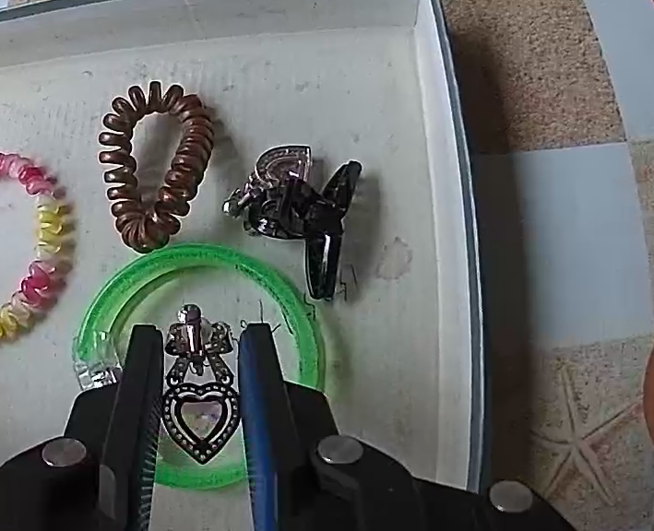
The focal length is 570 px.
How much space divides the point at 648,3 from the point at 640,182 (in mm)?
81

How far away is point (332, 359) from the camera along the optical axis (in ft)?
0.570

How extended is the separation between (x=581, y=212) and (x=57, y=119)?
0.644 ft

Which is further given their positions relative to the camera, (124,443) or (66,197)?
(66,197)

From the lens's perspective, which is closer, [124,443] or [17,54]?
[124,443]

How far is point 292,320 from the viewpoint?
0.558 feet

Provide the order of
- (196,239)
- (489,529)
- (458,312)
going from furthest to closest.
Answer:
(196,239) → (458,312) → (489,529)

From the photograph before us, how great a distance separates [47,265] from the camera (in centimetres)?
17.7

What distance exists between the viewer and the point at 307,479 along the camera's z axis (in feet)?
0.262

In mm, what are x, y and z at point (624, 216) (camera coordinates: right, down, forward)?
(106, -14, 180)

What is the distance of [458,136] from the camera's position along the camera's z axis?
0.155 metres

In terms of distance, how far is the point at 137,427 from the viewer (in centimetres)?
8.2

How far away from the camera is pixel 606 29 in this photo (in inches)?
7.55

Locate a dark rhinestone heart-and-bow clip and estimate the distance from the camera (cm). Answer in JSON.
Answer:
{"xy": [198, 392], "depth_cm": 12.7}

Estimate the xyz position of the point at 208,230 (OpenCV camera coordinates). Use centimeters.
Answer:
(-3.9, -1.1, 18.3)

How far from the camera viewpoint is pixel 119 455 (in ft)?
0.245

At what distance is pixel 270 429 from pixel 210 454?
4.8 cm

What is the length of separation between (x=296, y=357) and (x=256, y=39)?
11.6 cm
